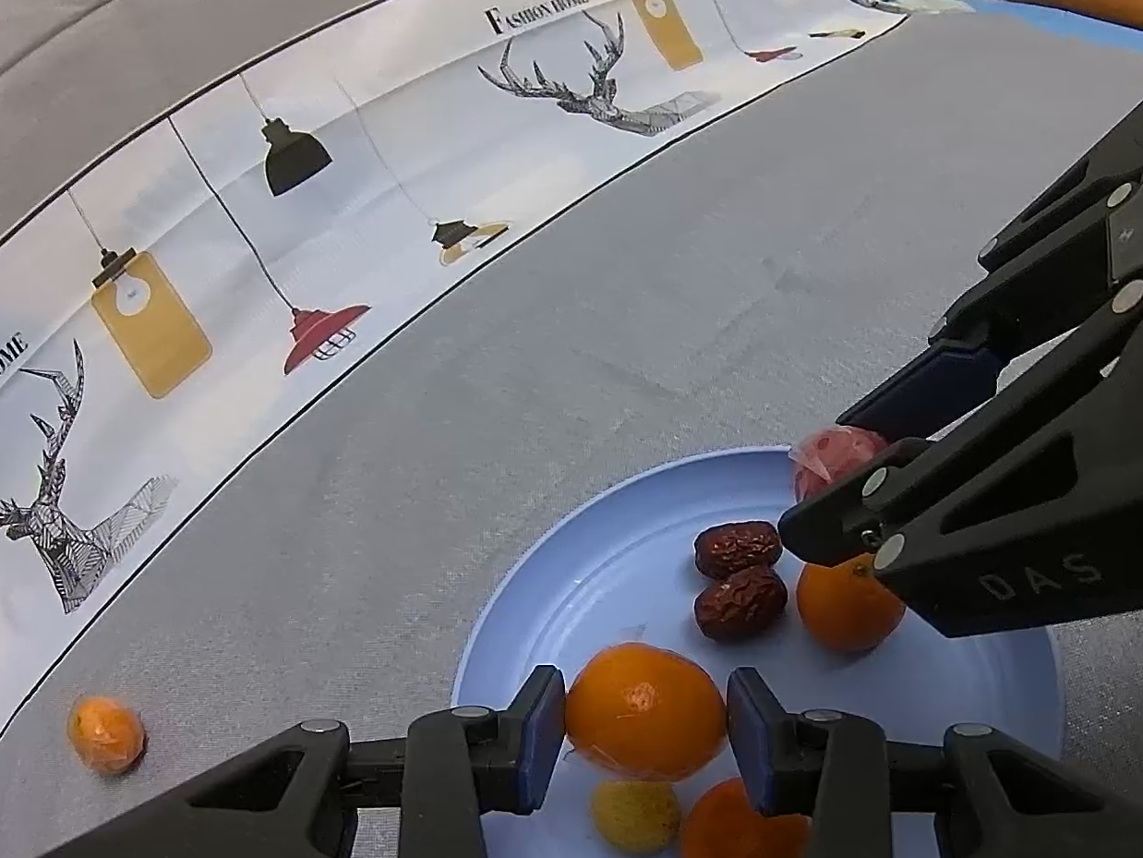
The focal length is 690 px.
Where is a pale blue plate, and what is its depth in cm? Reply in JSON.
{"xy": [611, 576], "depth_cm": 26.3}
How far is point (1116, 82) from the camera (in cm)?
54.8
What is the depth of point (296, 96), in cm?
42.8
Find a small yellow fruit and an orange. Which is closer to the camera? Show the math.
Small yellow fruit: at (636, 814), depth: about 19.1 cm
Orange: at (647, 714), depth: about 14.3 cm
Compare the depths: 14.3 < 19.1
Closer to the camera: orange
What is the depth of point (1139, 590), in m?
0.07
